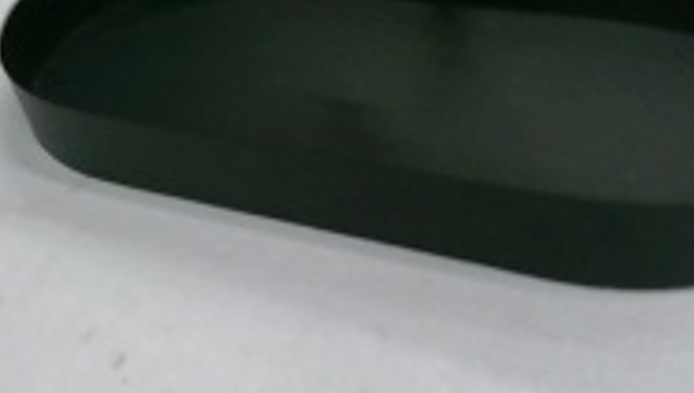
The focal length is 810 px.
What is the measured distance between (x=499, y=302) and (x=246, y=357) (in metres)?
0.067

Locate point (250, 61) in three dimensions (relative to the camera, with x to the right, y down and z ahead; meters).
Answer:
(-0.038, -0.052, 0.314)

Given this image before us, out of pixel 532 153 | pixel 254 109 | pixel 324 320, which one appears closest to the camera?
pixel 324 320

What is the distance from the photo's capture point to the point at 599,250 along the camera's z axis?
8.10 inches

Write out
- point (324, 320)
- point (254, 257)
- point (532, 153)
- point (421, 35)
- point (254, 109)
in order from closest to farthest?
point (324, 320), point (254, 257), point (532, 153), point (254, 109), point (421, 35)

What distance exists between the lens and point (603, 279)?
8.35 inches

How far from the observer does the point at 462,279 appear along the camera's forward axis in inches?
8.67

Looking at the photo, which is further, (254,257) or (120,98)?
(120,98)

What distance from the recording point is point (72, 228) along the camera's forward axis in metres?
0.251

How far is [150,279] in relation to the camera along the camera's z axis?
23.1 centimetres

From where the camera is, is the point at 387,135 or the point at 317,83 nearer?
the point at 387,135

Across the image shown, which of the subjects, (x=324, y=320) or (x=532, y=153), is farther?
(x=532, y=153)

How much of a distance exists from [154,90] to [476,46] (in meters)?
0.122

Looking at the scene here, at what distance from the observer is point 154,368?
20.6 centimetres

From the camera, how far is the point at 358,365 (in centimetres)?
20.1

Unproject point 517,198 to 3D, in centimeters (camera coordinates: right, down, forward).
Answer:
(4.1, 0.1, 20.3)

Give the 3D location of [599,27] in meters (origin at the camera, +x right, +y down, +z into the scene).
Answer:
(0.090, -0.061, 0.306)

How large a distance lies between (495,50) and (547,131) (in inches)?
1.99

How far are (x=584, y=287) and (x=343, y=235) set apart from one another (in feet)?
0.222

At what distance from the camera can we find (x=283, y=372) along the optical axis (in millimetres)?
202

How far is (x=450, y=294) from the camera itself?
21.6cm

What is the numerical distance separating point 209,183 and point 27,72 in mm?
117

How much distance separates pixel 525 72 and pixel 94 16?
186 mm
